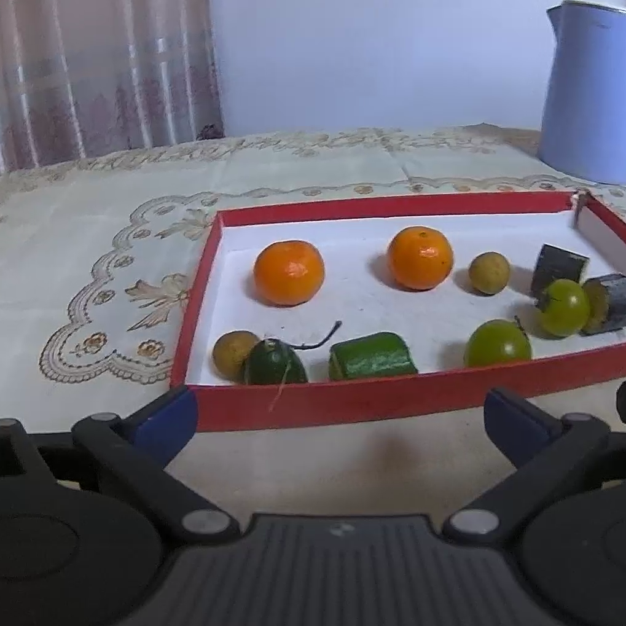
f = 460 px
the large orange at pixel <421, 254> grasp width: 0.042 metres
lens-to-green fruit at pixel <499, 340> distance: 0.213 metres
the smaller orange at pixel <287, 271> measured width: 0.043 metres
